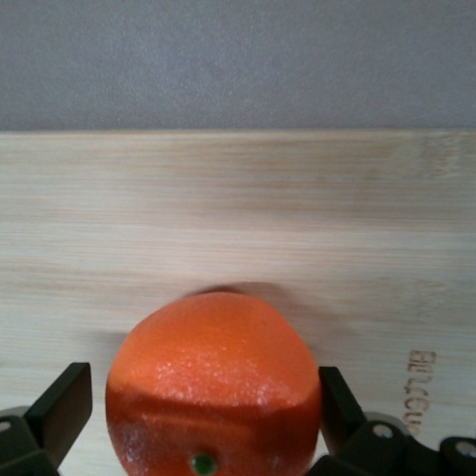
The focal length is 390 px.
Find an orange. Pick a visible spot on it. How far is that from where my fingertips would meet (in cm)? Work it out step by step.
Where the fingertips would meet: at (205, 387), depth ≈ 16.4 cm
Orange: at (213, 389), depth ≈ 11.2 cm
Ahead = object depth − fingertip depth = 11.2 − 16.4 = -5.2 cm
Right of the fingertips ≈ 0.6 cm
Down from the fingertips ≈ -1.9 cm
Distance = √(ahead² + right² + down²) = √((-5.2)² + 0.6² + (-1.9)²) = 5.6 cm
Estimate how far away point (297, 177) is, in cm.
14.1
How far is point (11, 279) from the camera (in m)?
0.171
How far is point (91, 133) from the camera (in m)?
0.149
